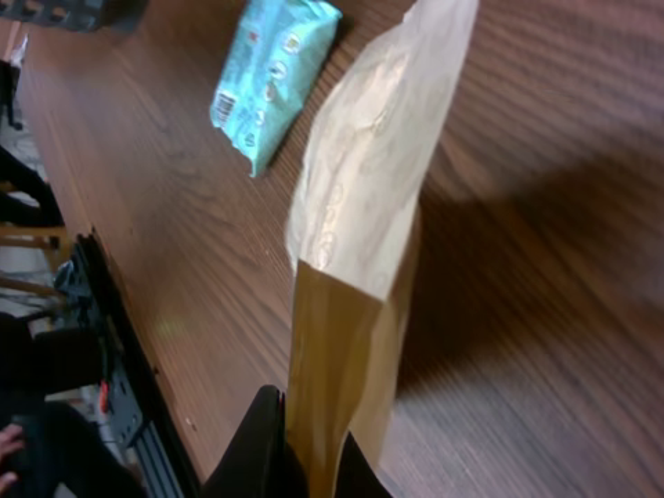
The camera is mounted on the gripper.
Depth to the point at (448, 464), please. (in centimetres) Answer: Depth: 24.5 cm.
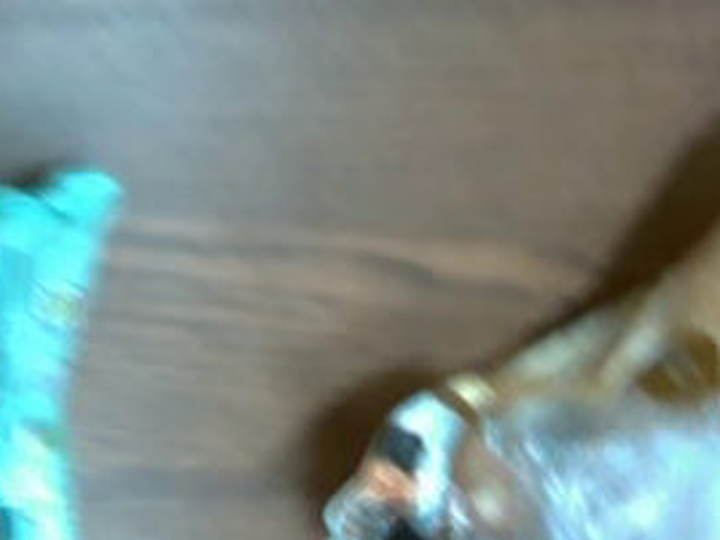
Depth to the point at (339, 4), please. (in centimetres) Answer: Depth: 24.0 cm.
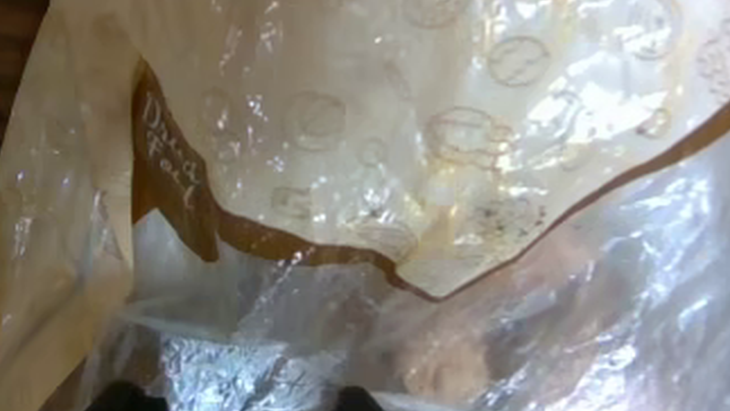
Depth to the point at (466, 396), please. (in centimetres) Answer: Depth: 11.9 cm.
